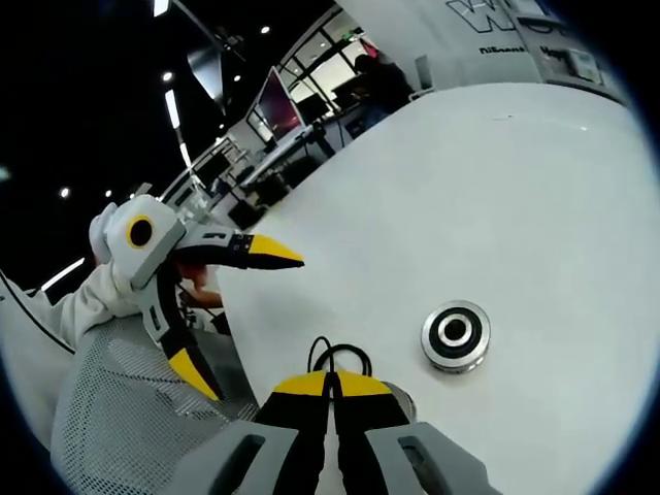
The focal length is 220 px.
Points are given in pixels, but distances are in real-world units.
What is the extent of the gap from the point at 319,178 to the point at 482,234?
444mm

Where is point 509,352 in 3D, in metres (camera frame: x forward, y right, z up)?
(0.089, 0.105, -0.053)

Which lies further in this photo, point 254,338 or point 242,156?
point 242,156

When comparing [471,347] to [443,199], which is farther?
[443,199]

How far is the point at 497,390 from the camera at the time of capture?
0.262 feet

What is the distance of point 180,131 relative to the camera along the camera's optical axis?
8.875 ft

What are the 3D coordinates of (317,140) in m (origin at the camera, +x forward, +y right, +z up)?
(0.674, -0.053, 0.426)

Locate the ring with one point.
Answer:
[340,357]

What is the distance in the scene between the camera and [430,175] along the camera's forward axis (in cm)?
25.8

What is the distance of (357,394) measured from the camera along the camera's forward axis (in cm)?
7.8

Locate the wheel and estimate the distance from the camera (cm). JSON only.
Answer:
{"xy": [455, 334], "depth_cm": 10.3}

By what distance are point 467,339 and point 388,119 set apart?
81.4cm

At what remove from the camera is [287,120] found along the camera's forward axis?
0.58 metres

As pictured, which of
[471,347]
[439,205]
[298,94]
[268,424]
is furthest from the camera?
[298,94]

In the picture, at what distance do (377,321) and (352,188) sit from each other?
0.881 ft

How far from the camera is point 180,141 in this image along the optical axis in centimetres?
293.0

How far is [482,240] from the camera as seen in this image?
152mm

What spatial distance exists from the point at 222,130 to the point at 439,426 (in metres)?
5.20

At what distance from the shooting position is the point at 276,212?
0.52 m
